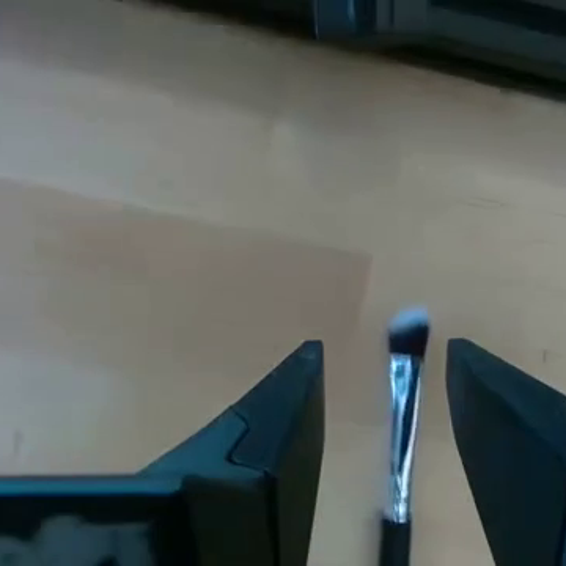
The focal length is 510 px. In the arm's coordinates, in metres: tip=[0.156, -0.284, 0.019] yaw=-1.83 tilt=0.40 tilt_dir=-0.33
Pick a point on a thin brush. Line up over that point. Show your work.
Thin brush: at (400, 423)
Where the gripper would land: (379, 351)
Offset right in the picture ≈ 0.005 m
Offset up in the picture ≈ -0.020 m
Picture right, in the arm's axes = (cos(yaw), sin(yaw)) = (cos(-1.83), sin(-1.83)) = (-0.256, -0.967)
Picture up, in the arm's axes = (-sin(yaw), cos(yaw)) = (0.967, -0.256)
Move = offset right × picture right + offset up × picture up = 0.005 × (-0.256, -0.967) + (-0.020) × (0.967, -0.256) = (-0.021, 0.000) m
Goal = tip + move = (0.156, -0.284) + (-0.021, 0.000) = (0.135, -0.284) m
Length of the move = √((-0.021)² + 0.000²) = 0.021 m
Already lined up (within 0.02 m)? 0.021 ≥ 0.02, so no
